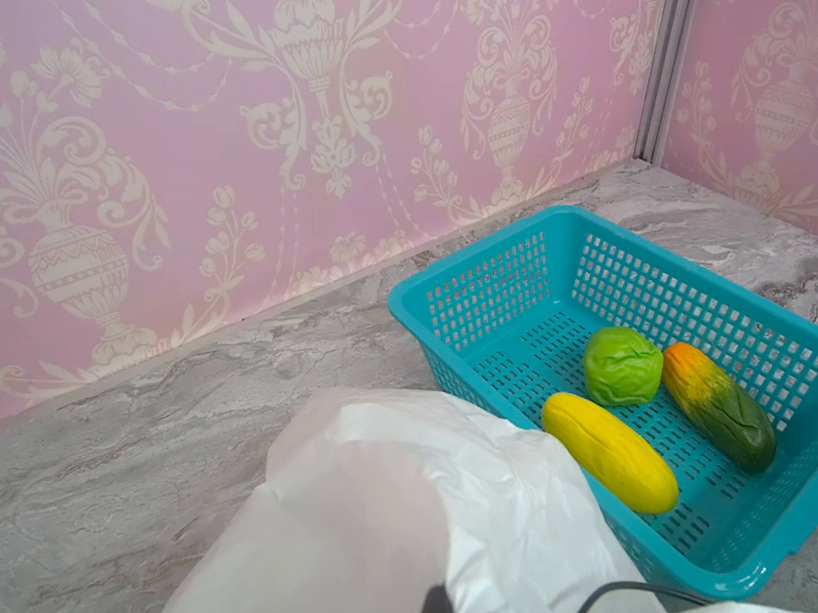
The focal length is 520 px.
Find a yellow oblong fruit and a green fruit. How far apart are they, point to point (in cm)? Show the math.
Yellow oblong fruit: pixel (604, 443), depth ≈ 41.8 cm
Green fruit: pixel (624, 360), depth ≈ 47.4 cm
Offset across the image ≈ 6.8 cm
Depth offset = 47.4 − 41.8 = 5.6 cm
Straight-line distance = √(offset across the image² + depth offset²) = √(6.8² + 5.6²) = 8.8 cm
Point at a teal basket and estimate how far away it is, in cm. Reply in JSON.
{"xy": [501, 312], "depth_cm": 58.2}
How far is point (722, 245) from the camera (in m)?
0.719
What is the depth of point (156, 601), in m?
0.391
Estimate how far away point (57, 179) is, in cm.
47.5
